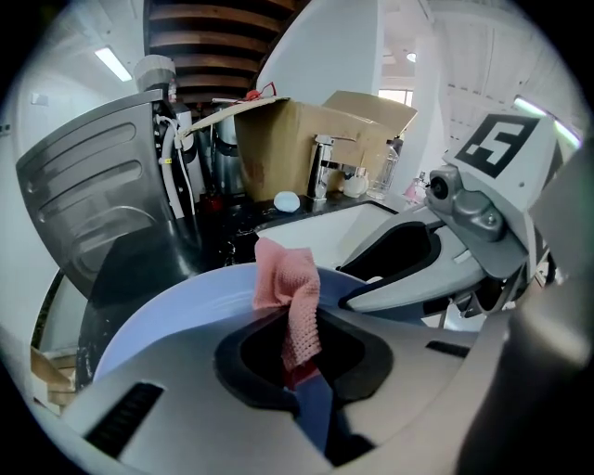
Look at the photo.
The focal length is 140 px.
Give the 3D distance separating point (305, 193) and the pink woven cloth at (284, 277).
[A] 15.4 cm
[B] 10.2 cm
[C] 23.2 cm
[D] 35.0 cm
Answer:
D
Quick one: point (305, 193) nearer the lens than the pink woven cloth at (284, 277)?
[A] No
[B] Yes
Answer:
A
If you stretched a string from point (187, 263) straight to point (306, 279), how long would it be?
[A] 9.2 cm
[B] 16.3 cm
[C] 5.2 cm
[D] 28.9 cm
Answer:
B
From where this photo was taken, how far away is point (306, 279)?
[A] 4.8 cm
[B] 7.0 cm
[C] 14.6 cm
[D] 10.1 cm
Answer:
D
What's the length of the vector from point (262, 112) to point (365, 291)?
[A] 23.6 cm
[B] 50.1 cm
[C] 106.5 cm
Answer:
B
